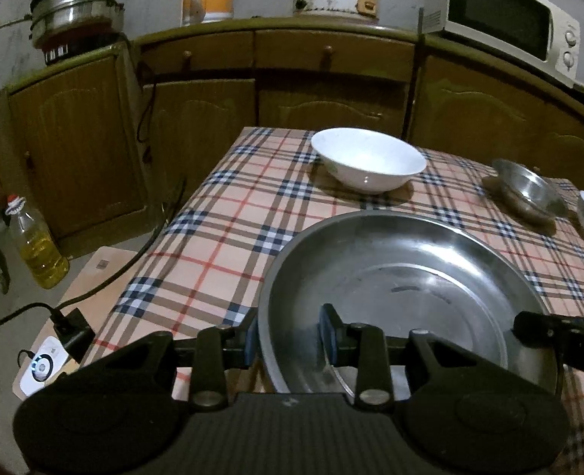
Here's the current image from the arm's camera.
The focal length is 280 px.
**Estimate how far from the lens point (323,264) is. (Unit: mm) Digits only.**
203

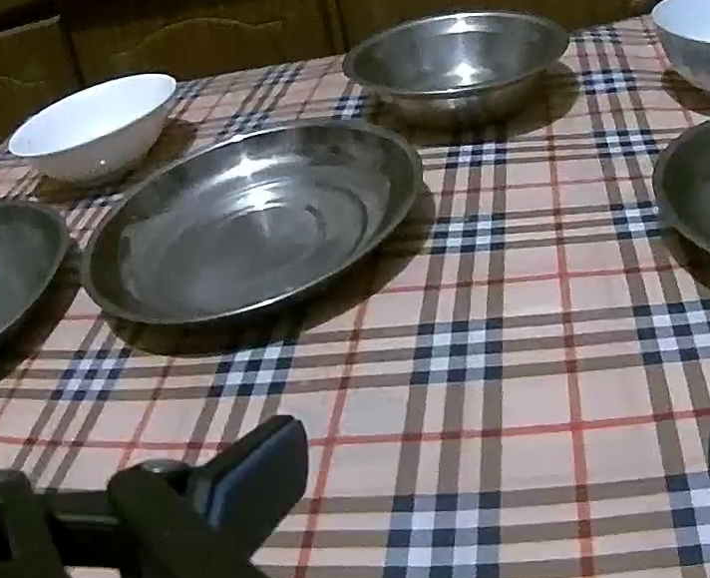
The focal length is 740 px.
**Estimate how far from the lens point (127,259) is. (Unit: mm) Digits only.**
449

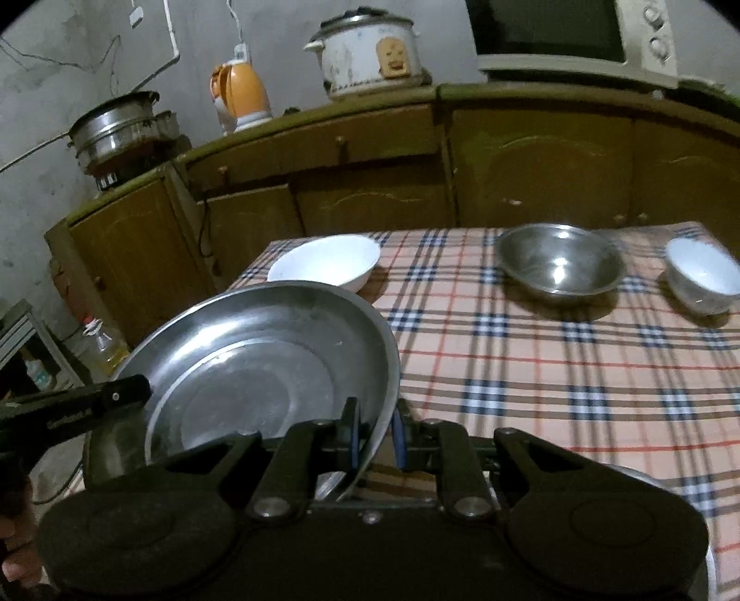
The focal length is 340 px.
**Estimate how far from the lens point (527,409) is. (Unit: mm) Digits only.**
271

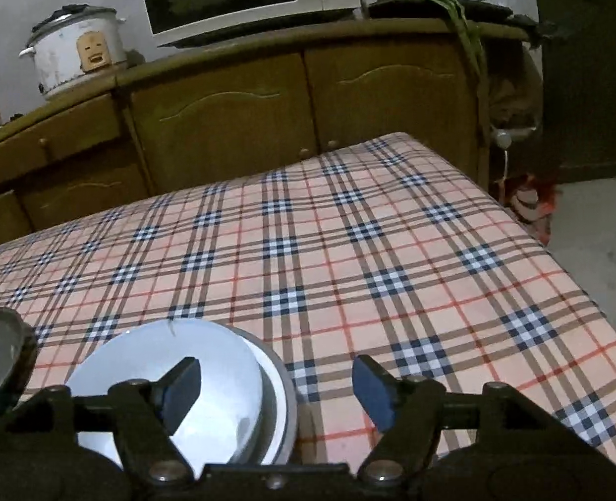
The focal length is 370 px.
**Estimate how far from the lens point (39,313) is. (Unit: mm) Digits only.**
383

